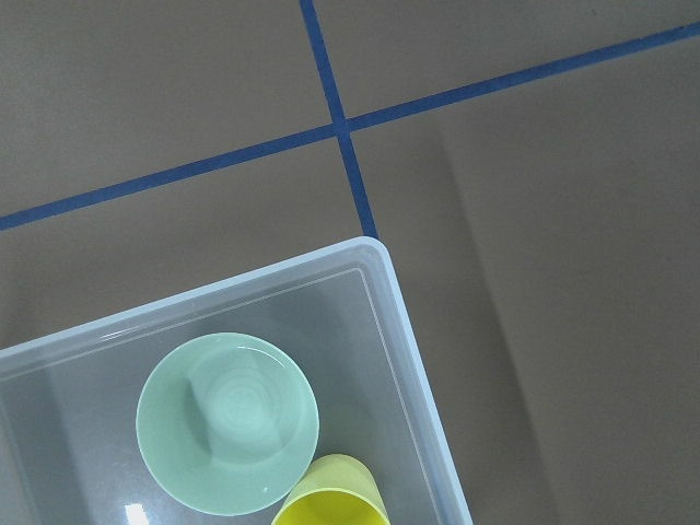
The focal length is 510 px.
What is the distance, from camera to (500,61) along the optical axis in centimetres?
37.7

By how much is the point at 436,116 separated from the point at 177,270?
225mm

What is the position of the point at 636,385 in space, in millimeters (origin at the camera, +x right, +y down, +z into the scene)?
(211, 89, 376)

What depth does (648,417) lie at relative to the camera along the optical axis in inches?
14.80

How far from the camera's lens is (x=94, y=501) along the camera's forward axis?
37.9 cm

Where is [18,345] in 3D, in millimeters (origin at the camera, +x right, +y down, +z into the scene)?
(-248, 59, 378)

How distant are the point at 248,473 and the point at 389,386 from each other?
120 mm

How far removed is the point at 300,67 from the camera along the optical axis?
0.379 metres

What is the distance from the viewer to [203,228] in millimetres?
380

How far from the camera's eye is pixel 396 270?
0.378 m

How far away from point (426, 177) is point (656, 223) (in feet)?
0.571

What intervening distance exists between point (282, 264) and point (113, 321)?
133 millimetres

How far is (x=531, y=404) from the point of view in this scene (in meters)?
0.377

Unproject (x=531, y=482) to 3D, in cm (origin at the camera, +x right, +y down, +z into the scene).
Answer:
(13.4, 16.1, 37.7)

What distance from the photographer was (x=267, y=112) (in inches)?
14.93

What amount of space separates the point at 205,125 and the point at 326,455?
26.2 centimetres

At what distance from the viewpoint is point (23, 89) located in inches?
14.99

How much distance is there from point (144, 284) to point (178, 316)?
0.035m
